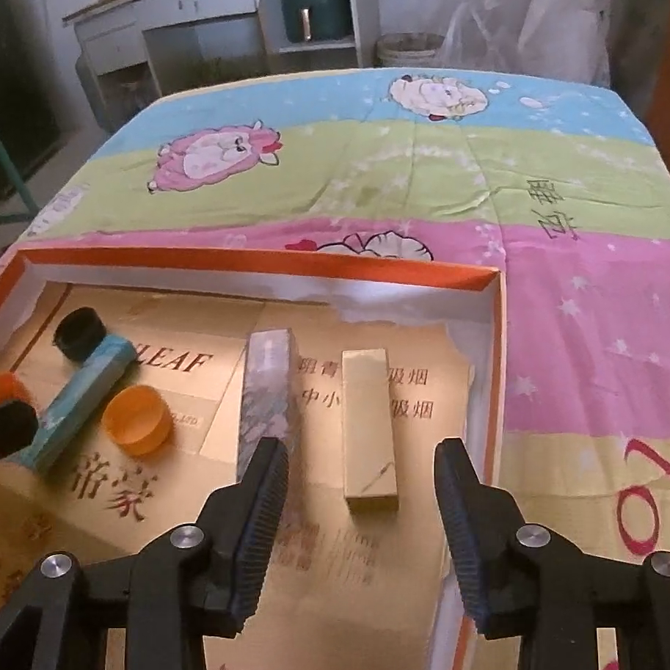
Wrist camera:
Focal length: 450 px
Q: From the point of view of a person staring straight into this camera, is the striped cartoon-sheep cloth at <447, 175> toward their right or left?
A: Left
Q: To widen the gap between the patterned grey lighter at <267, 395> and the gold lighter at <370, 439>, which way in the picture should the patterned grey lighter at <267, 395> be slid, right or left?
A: Left
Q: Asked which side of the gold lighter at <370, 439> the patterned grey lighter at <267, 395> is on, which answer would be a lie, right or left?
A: Right
